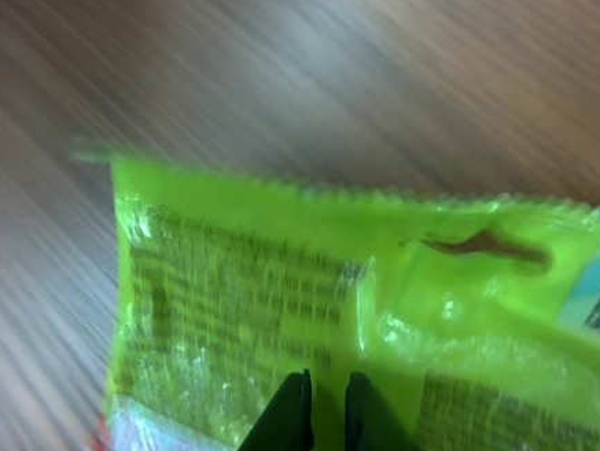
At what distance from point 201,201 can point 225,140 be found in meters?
0.02

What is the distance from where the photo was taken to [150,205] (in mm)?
125

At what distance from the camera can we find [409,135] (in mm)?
108

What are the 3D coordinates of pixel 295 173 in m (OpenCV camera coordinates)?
(-0.001, -0.013, 0.116)

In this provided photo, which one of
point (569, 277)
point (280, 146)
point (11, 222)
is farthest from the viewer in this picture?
point (11, 222)

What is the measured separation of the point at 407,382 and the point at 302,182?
55 mm

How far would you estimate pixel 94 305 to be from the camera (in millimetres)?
131

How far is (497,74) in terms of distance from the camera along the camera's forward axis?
4.05 inches

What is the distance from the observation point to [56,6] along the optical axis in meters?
0.14

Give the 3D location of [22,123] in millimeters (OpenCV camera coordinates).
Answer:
(-86, -32, 144)

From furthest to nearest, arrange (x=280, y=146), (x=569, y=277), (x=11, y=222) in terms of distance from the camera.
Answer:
(x=11, y=222) > (x=280, y=146) > (x=569, y=277)

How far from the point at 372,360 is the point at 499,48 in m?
0.08

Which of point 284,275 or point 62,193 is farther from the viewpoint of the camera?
point 62,193

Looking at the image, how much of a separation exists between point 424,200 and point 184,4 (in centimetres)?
8.8

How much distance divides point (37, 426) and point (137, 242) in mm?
64

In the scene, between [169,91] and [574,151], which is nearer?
[574,151]

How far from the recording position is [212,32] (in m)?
0.13

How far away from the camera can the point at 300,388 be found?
0.273 feet

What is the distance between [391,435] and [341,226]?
0.173 feet

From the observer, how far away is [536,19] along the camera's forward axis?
101 millimetres

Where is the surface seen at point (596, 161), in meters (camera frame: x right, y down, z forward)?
(0.067, -0.014, 0.095)

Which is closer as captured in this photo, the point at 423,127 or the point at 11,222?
the point at 423,127

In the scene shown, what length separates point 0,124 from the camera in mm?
146
